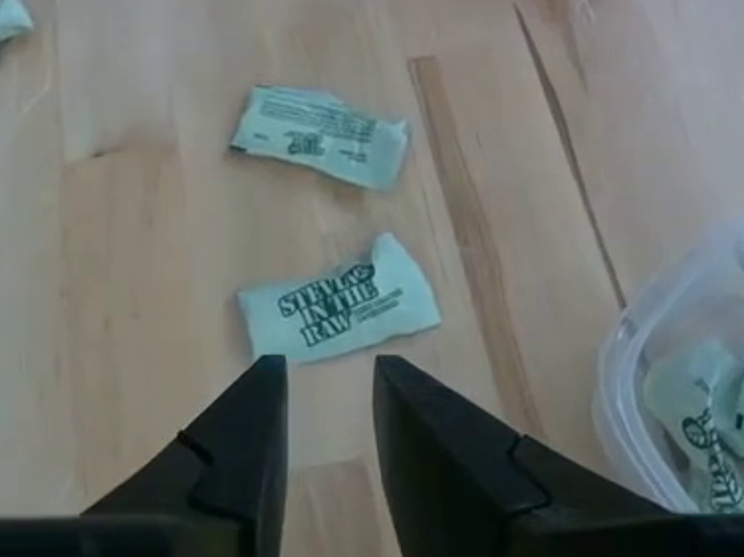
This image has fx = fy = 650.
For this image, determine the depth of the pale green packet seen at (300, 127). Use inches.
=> Estimated at 9.0 in.
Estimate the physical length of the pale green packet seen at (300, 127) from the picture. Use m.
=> It measures roughly 0.058 m.
